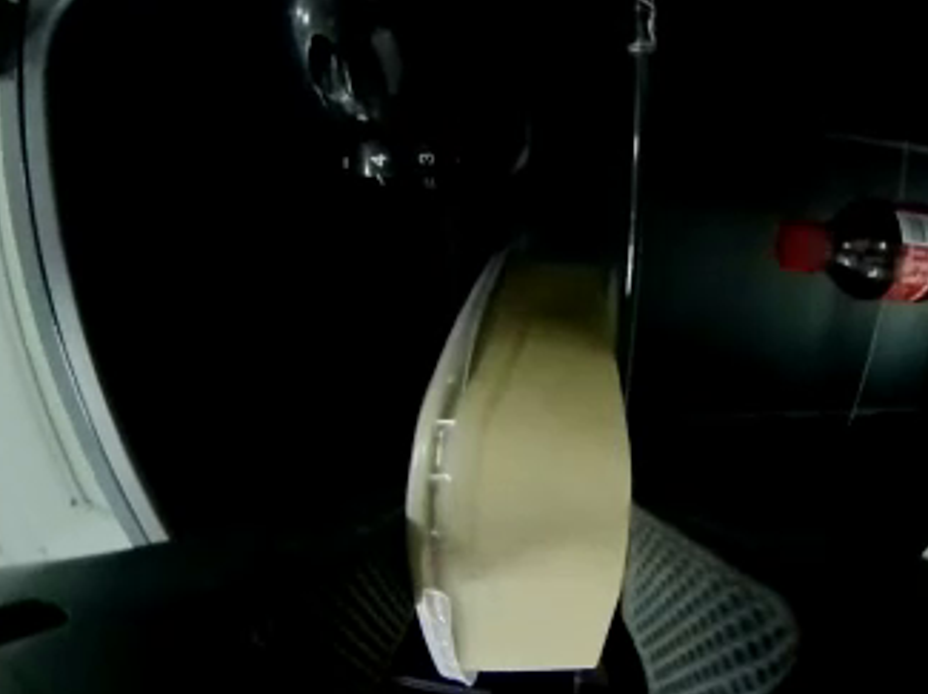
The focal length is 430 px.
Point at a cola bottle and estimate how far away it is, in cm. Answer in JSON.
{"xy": [892, 258], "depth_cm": 19.3}
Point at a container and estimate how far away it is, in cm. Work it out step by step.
Position in the image: (526, 464)
Edge pixels: (409, 465), (629, 465)
Apparent size = 629 − 409 = 220 px
Physical size ≈ 5.2 cm
Depth = focal length × physical size / apparent size = 430 × 5.2 / 220 = 10.2 cm
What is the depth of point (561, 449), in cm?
9.7
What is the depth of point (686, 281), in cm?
33.1
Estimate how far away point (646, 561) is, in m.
0.083
